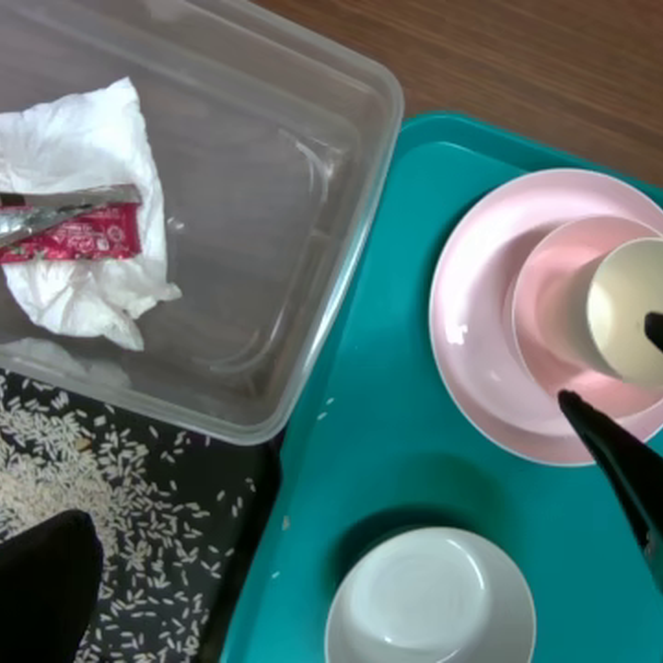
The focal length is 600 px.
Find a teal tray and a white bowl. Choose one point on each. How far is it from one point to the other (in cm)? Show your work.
Teal tray: at (393, 468), depth ≈ 37.5 cm
White bowl: at (433, 601), depth ≈ 37.4 cm
Offset across the image ≈ 8.7 cm
Depth offset = 37.5 − 37.4 = 0.1 cm
Straight-line distance = √(offset across the image² + depth offset²) = √(8.7² + 0.1²) = 8.7 cm
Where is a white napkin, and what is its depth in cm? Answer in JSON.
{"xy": [69, 146], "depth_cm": 31.9}
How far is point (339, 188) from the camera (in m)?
0.369
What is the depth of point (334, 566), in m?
0.368
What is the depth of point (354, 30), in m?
0.380
